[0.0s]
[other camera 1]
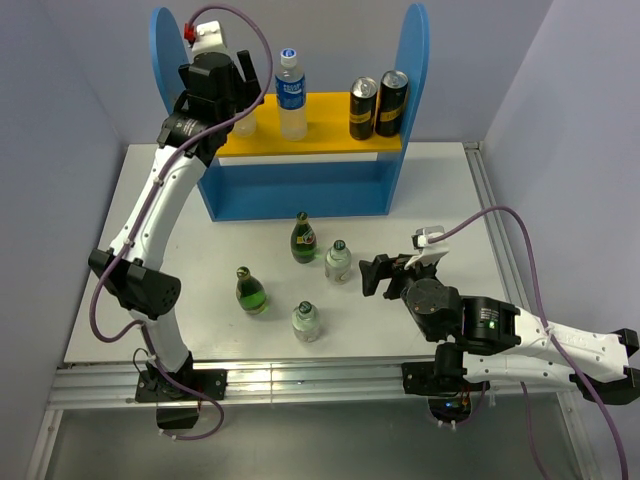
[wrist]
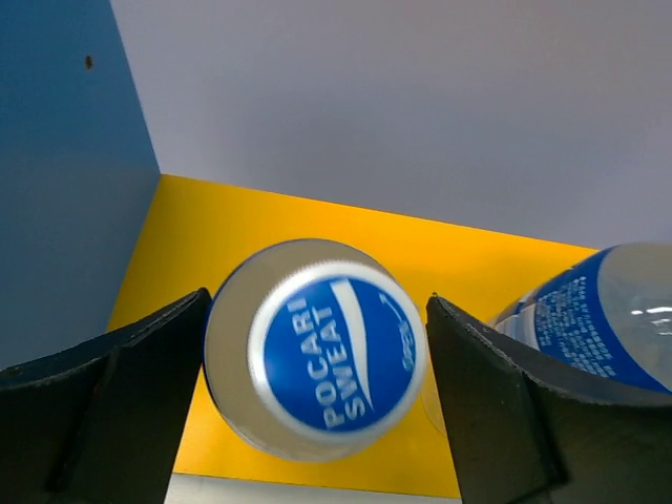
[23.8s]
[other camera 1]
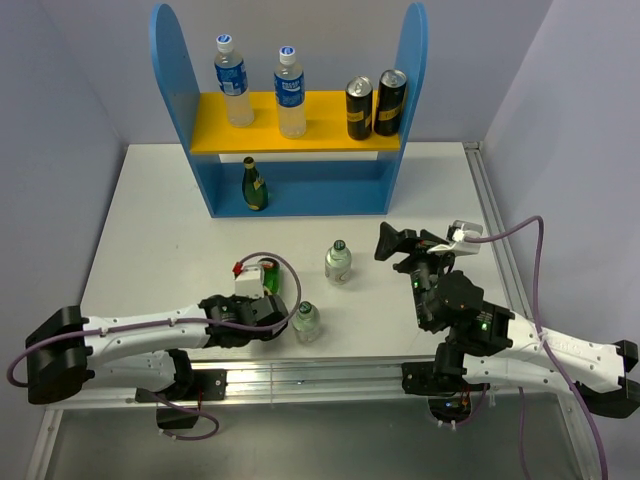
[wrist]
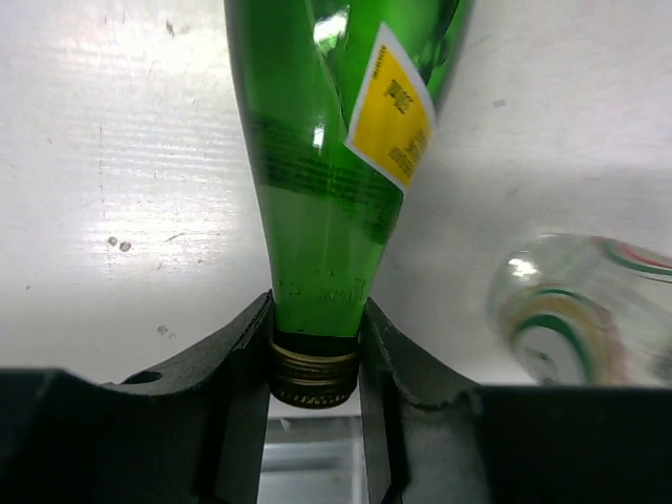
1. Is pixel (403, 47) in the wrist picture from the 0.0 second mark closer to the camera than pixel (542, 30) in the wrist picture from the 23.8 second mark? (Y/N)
N
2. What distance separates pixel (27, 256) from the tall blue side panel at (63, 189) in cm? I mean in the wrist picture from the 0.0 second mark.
3.3 cm
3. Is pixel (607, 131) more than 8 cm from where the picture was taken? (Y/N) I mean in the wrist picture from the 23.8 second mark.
Y
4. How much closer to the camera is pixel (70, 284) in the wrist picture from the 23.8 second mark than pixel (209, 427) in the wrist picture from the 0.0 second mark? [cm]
7.4 cm
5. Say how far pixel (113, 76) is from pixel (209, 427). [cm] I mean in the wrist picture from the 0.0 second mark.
20.1 cm
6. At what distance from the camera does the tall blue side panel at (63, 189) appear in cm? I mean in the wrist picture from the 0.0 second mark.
17.5 cm
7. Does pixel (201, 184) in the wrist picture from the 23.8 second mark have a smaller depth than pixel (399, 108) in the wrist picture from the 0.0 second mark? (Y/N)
Y
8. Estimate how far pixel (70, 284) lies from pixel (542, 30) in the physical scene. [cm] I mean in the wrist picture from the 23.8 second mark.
21.5 cm
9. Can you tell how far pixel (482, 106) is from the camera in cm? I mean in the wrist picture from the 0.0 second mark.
36.1 cm
